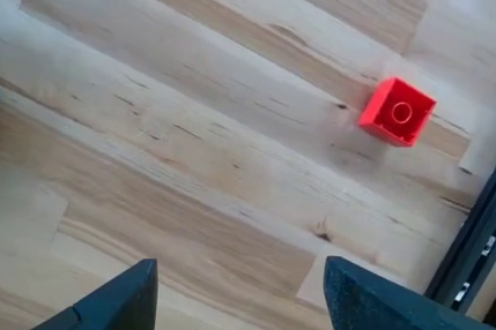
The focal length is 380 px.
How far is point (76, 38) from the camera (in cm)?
23.5
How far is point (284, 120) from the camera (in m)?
0.25
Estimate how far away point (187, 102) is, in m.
0.25
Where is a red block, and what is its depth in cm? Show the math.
Location: (393, 119)
Edges: (370, 98), (423, 127)
Apparent span = √((423 − 370)² + (127 − 98)²) = 60 px
Real span ≈ 3.8 cm
Distance = focal length × real span / apparent span = 380 × 3.8 / 60 = 24.1 cm
